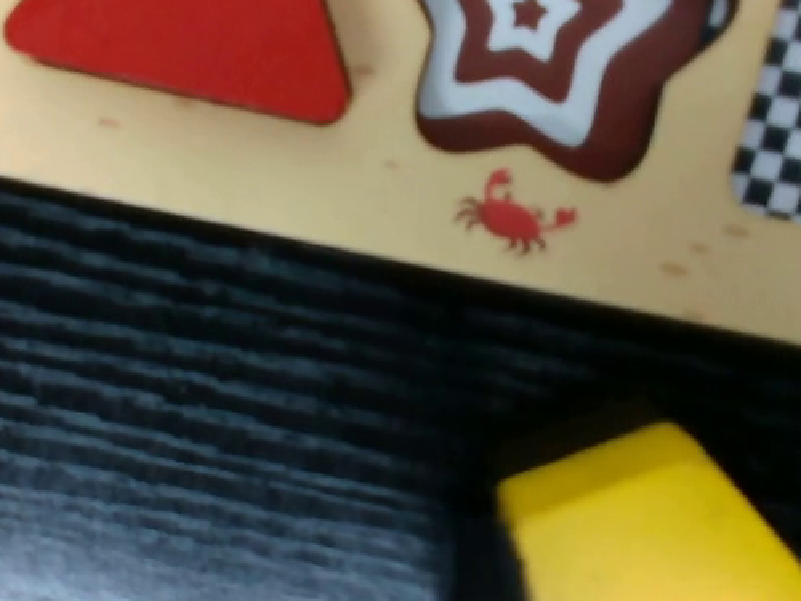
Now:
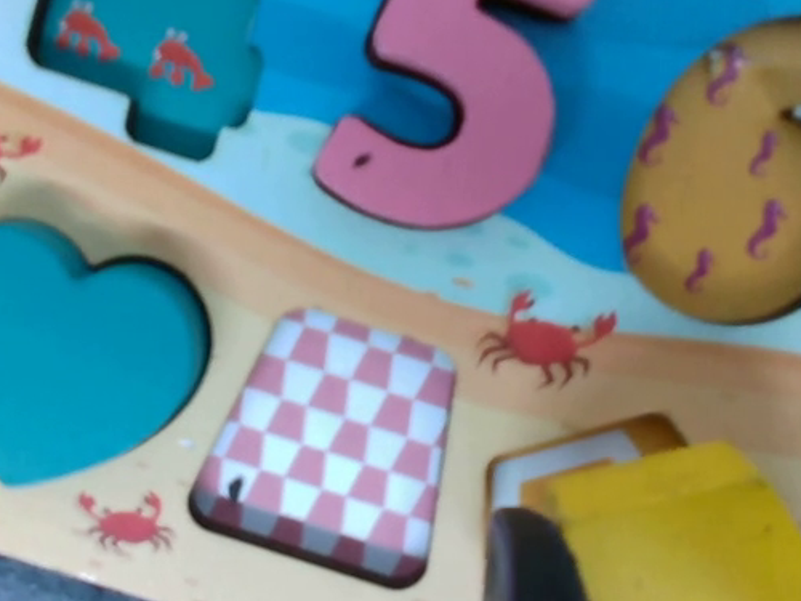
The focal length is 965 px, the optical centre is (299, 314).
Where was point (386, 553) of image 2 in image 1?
out of view
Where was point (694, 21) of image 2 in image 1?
out of view
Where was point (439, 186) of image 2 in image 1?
out of view
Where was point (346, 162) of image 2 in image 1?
out of view
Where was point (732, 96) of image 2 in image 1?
out of view
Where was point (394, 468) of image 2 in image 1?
out of view
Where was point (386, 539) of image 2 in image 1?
out of view
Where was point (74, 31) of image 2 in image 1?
out of view
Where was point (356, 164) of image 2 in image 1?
out of view
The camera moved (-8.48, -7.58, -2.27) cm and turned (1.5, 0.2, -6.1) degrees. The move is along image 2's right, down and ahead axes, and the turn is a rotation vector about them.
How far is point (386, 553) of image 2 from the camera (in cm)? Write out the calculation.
In image 1: out of view, so can't triangulate
Estimated depth ~ 13.1 cm
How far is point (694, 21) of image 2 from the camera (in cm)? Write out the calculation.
In image 1: out of view, so can't triangulate
Estimated depth ~ 11.5 cm
